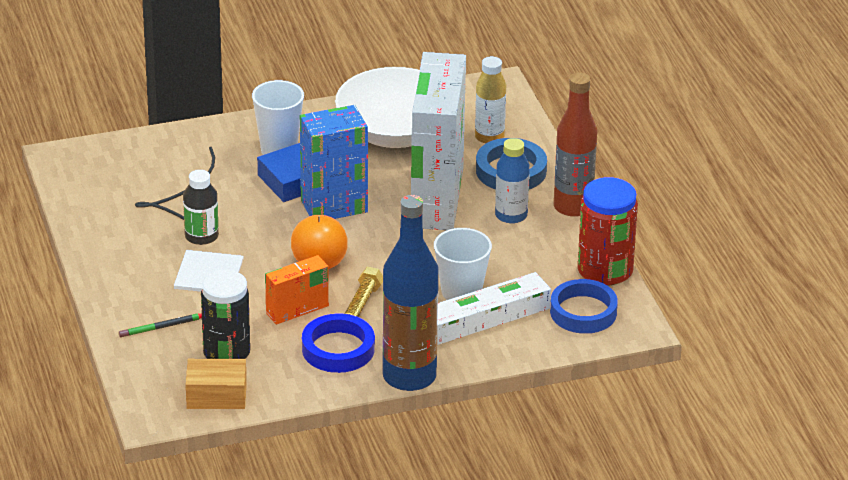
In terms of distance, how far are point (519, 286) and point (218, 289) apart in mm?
451

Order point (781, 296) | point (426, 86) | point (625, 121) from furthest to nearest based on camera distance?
point (625, 121), point (781, 296), point (426, 86)

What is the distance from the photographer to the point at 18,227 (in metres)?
6.018

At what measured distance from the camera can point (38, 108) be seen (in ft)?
20.826

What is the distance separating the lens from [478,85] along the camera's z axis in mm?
4659

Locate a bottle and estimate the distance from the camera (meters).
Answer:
(490, 102), 4.660 meters

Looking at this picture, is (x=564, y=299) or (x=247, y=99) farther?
(x=247, y=99)

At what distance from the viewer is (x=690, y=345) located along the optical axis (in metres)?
5.751

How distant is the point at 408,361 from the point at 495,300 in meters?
0.201

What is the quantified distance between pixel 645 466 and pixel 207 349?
1.426 m

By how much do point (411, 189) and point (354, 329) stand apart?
0.904 ft

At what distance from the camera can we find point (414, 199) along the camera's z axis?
4.083m

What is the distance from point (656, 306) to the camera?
4390 mm

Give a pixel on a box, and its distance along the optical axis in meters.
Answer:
(438, 137), 4.426 meters

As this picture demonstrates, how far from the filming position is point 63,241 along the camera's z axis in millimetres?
4495

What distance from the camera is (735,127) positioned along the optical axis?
6.325 meters

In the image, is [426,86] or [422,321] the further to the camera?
[426,86]

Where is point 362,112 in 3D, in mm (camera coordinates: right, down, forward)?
(-96, -200, 4749)

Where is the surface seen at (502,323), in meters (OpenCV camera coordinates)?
(0.113, 0.120, 4.351)
